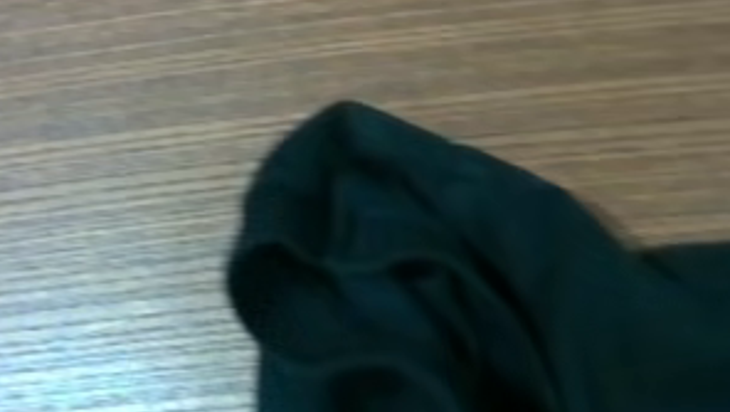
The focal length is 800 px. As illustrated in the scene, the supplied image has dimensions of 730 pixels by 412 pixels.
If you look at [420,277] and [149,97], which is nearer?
[420,277]

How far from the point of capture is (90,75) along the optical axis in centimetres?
22.9

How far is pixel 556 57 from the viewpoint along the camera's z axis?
0.203 meters

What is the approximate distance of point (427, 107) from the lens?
20.6 centimetres

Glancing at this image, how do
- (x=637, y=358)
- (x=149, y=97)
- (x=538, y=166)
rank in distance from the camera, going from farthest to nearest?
1. (x=149, y=97)
2. (x=538, y=166)
3. (x=637, y=358)

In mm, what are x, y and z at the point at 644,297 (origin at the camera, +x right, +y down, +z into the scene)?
(64, 21, 176)

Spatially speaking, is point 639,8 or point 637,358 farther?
point 639,8

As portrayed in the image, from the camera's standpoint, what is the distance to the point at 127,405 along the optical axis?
0.197 meters

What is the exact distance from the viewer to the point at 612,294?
6.98 inches

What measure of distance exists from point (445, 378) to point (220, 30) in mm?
114

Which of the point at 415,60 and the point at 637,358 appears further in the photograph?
the point at 415,60

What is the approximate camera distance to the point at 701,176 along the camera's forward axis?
18.6 cm

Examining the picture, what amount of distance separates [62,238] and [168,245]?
0.029 m

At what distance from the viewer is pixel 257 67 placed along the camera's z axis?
220 millimetres

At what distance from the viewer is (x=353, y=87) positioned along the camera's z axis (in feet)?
0.696

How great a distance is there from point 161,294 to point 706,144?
139mm

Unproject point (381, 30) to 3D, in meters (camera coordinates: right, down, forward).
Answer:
(0.005, -0.045, 0.216)

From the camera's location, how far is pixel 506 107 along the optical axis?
20.2 centimetres

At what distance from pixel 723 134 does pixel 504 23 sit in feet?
0.203

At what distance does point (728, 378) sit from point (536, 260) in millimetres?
50

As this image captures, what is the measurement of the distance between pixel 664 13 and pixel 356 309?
0.108 meters

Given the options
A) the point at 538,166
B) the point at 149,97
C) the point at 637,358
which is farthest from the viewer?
the point at 149,97

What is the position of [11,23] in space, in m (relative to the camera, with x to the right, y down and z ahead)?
(-0.098, -0.050, 0.240)
